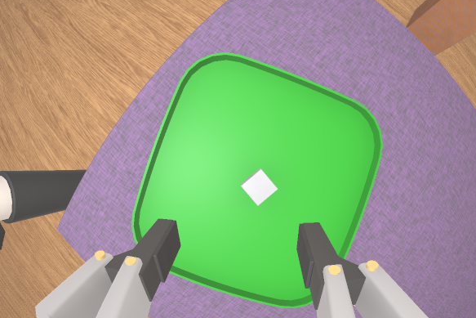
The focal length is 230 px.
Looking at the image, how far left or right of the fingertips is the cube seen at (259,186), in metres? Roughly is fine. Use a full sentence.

Compared with the fingertips, the cube seen at (259,186) sits off to the side by 0.01 metres to the right.

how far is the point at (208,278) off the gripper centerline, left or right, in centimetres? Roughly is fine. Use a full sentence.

To be in line with the point at (208,278), the fingertips should slide 5 centimetres to the left.

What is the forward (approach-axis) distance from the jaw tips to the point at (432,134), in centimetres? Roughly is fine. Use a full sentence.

Counting only the direction the gripper points, the point at (432,134) is ahead of the jaw tips by 18 centimetres.

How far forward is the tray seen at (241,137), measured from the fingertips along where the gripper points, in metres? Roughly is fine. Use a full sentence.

The approach depth from the fingertips to the tray seen at (241,137) is about 0.16 metres.

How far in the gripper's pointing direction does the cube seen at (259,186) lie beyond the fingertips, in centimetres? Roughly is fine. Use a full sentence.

The approach depth from the fingertips to the cube seen at (259,186) is about 12 centimetres.

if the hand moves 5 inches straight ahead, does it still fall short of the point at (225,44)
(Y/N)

Y

